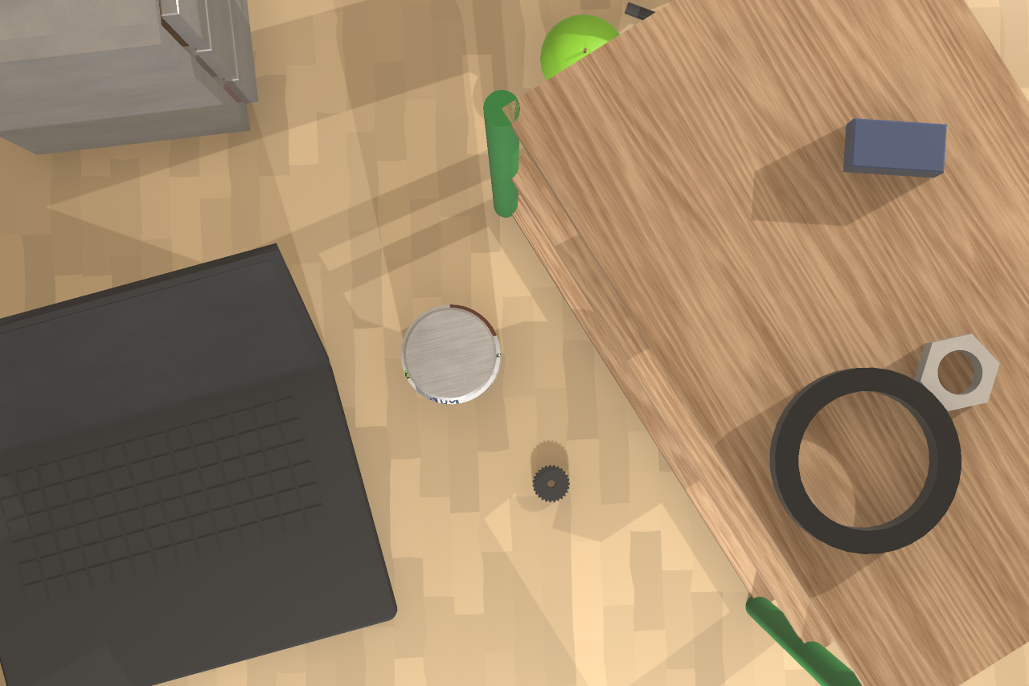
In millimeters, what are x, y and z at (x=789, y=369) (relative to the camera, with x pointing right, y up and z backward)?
(153, -15, -1150)

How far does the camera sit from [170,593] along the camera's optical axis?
1.76 meters

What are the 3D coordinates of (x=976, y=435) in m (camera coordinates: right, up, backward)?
(0.257, -0.052, -1.149)

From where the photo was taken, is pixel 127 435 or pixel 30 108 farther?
pixel 127 435

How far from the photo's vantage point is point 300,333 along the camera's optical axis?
1703mm

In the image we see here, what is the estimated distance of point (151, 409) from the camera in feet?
5.76

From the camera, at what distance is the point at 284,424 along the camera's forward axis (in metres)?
1.76

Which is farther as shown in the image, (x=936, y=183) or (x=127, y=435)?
(x=127, y=435)

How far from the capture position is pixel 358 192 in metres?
1.78

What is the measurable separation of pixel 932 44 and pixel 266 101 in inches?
30.40

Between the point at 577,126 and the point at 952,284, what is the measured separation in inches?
8.91

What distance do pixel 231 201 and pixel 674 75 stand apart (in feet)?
2.33

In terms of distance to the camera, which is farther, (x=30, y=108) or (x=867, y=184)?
(x=30, y=108)

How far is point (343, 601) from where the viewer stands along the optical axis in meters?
1.76

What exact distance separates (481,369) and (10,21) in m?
0.49

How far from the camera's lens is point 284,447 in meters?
1.76

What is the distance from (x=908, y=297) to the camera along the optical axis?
3.775 feet
